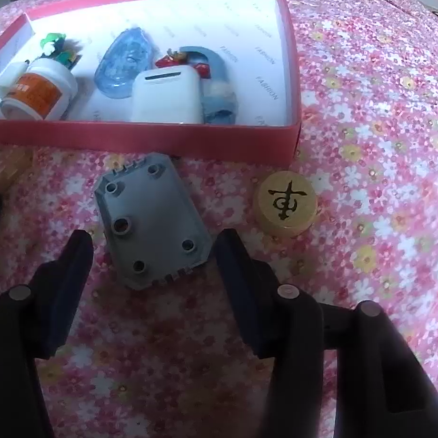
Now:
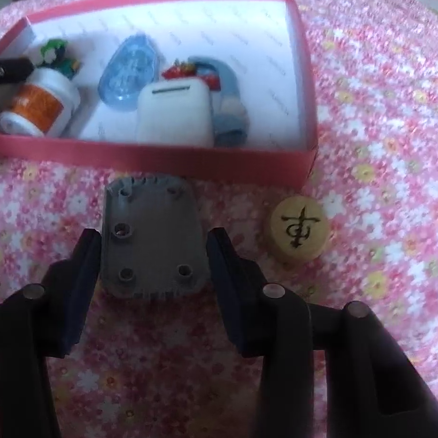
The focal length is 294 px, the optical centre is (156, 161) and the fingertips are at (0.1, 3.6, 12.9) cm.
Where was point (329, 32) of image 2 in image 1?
[317, 23]
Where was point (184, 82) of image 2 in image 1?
[176, 69]
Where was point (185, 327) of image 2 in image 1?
[178, 298]
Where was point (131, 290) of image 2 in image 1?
[125, 260]
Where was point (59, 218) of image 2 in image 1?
[56, 198]
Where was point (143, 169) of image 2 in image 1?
[136, 149]
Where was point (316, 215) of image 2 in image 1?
[303, 189]
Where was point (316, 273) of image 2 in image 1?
[305, 247]
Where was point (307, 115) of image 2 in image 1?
[292, 98]
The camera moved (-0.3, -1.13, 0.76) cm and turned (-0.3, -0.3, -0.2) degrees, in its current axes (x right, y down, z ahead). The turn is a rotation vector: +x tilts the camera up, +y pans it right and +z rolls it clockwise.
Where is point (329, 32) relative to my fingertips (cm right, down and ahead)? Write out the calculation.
In image 1: (317, 23)
Lens distortion: large, but it mostly cancels out here
Corrected for the turn = (317, 23) rotated by (0.3, 0.3, 0.2) degrees = (320, 21)
Parallax in y = 21 - 32 = -11 px
Pixels from centre = 21 - 161 = -140 px
Depth = (focal length * move down - pixels from centre * move ahead) / parallax = (294 * (-1.13) - (-140) * 0.76) / (-11) = (-332.22 - (-106.4)) / (-11) = -225.82 / (-11) = 20.5 cm
Right of the camera: about 15.0 cm
Down from the camera: about -11.2 cm
From the fingertips = (right, down, depth) - fingertips = (15.0, -11.2, 20.5) - (0.1, 3.6, 12.9) = (14.9, -14.8, 7.6) cm
Between the fingers? no
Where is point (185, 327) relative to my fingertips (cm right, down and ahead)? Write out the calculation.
In image 1: (178, 298)
Lens distortion: too large to triangulate
Depth by eye: about 11.2 cm
Right of the camera: about 1.3 cm
Down from the camera: about 7.2 cm
From the fingertips = (right, down, depth) - fingertips = (1.3, 7.2, 11.2) - (0.1, 3.6, 12.9) = (1.2, 3.6, -1.7) cm
Between the fingers? no
